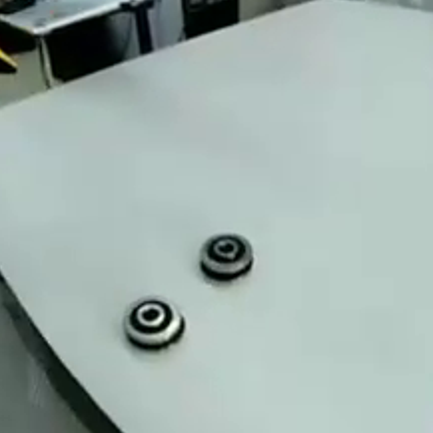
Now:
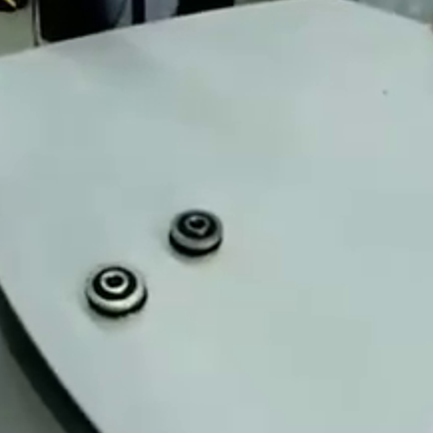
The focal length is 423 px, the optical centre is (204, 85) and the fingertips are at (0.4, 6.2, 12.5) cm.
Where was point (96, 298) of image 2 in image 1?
[135, 333]
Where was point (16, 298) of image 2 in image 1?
[55, 340]
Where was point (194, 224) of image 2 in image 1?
[223, 248]
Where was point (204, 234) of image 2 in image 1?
[234, 257]
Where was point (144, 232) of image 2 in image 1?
[175, 262]
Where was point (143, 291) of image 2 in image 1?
[179, 321]
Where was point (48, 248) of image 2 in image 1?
[84, 289]
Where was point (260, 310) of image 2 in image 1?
[296, 326]
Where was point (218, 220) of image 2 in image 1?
[246, 242]
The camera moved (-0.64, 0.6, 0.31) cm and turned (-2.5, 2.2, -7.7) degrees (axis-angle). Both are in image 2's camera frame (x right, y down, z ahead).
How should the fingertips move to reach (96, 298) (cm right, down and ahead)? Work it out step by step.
Match in image 1: (135, 333)
Lens distortion: too large to triangulate
Depth ≈ 25.0 cm
Right of the camera ≈ -7.2 cm
Down from the camera ≈ 14.2 cm
Offset = (right, down, depth) − fingertips = (-7.2, 14.2, 25.0) − (0.4, 6.2, 12.5) = (-7.6, 8.0, 12.5) cm
Between the fingers? no
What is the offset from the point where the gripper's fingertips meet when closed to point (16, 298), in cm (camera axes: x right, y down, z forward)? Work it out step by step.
Match in image 1: (55, 340)
Lens distortion: too large to triangulate
Depth ≈ 25.4 cm
Right of the camera ≈ -13.4 cm
Down from the camera ≈ 15.3 cm
Offset = (right, down, depth) − fingertips = (-13.4, 15.3, 25.4) − (0.4, 6.2, 12.5) = (-13.8, 9.1, 12.9) cm
Between the fingers? no
